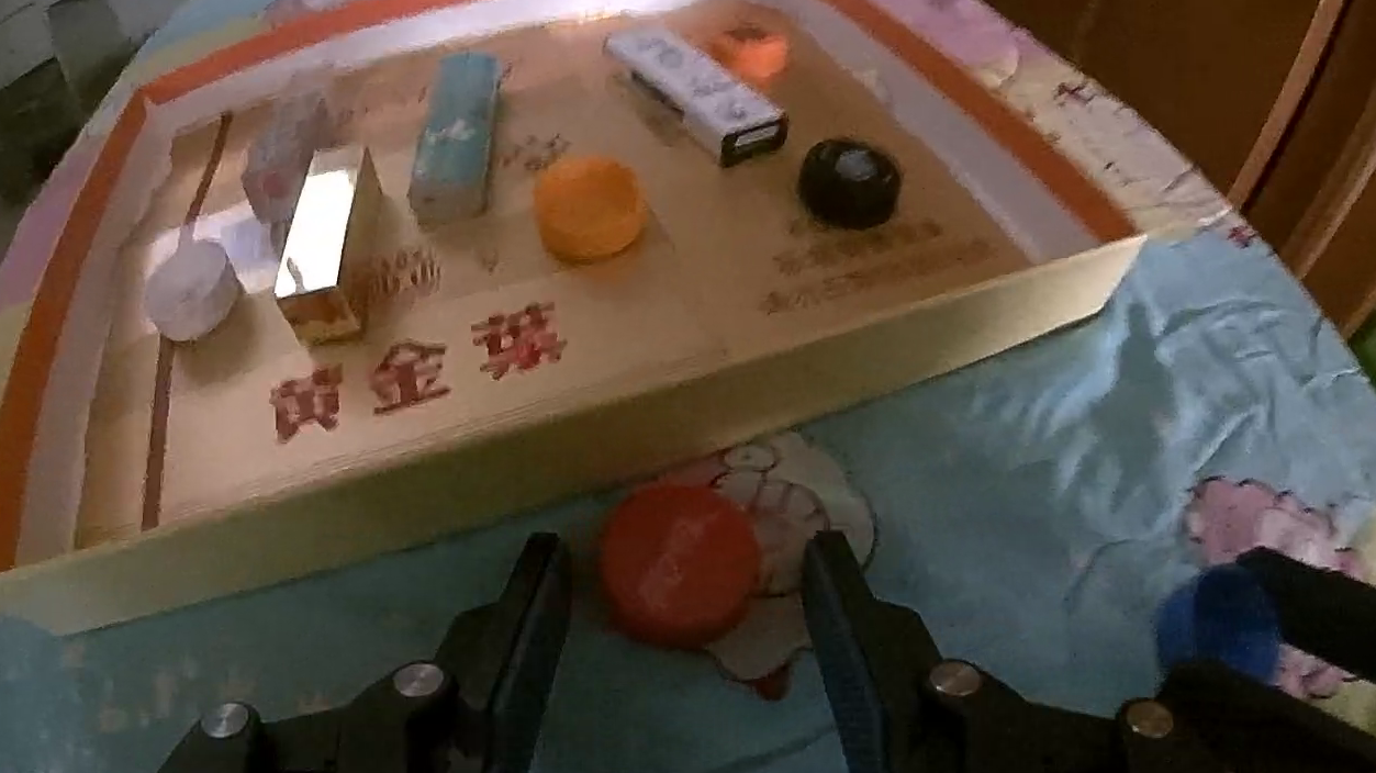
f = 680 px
(1) I'm wondering whether the orange lid near <678, 551> is less wide than 40 millimetres. Format: JSON
Solution: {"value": true}
